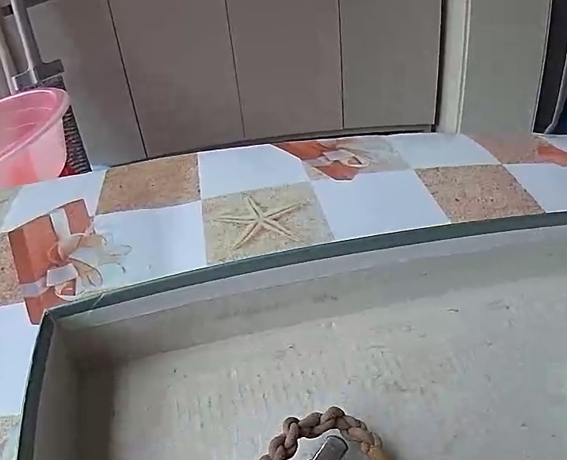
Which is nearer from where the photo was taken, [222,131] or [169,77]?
[169,77]

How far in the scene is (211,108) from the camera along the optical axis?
135.8 centimetres

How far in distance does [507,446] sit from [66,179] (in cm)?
30.2

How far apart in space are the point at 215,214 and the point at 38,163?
63.0cm

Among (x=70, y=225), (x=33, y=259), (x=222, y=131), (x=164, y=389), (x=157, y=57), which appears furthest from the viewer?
(x=222, y=131)

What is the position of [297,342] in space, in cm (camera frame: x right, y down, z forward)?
(0.5, 4.2, 18.1)

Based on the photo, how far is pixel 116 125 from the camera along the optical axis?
1.329m

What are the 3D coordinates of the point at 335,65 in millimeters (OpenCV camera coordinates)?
(143, -471, 1322)

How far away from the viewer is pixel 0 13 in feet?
3.450

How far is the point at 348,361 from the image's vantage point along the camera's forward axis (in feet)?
0.563

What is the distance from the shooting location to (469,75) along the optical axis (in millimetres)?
1237

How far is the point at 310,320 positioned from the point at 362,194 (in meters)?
0.103

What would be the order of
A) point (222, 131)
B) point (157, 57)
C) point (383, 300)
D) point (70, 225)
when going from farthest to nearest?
point (222, 131), point (157, 57), point (70, 225), point (383, 300)

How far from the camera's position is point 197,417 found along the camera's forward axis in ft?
0.514

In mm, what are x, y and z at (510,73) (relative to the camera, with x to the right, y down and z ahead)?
(621, -476, 1230)

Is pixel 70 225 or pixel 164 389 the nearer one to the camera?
pixel 164 389

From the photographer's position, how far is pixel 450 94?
1340 mm

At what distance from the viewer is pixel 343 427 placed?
0.142 metres

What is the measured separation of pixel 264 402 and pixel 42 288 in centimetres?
13.3

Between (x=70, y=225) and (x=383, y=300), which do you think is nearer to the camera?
(x=383, y=300)

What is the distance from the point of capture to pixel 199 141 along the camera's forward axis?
1.415 metres

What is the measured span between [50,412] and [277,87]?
1298 millimetres

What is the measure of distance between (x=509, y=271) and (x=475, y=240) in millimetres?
27
